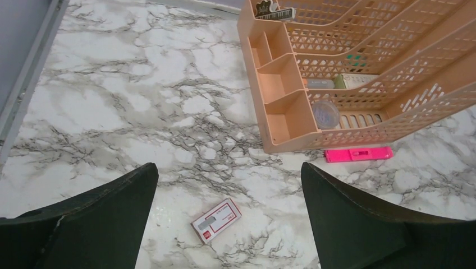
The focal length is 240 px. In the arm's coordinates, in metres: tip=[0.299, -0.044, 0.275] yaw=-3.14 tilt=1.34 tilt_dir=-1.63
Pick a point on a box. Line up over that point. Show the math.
Box: pixel (209, 225)
Going straight down, the gripper lands at: (190, 221)
Error right in the picture ≈ 0.026 m
Error up in the picture ≈ -0.006 m
Picture right, in the arm's axes = (cos(yaw), sin(yaw)) = (cos(-3.14), sin(-3.14)) = (-1.000, -0.002)
Picture up, in the arm's axes = (-sin(yaw), cos(yaw)) = (0.002, -1.000)
Move = error right × picture right + error up × picture up = 0.026 × (-1.000, -0.002) + (-0.006) × (0.002, -1.000) = (-0.026, 0.006) m
Target = tip + move = (0.299, -0.044) + (-0.026, 0.006) = (0.273, -0.038) m
Length of the move = √((-0.026)² + 0.006²) = 0.027 m
Lined up before the move (within 0.02 m)? 0.027 ≥ 0.02, so no
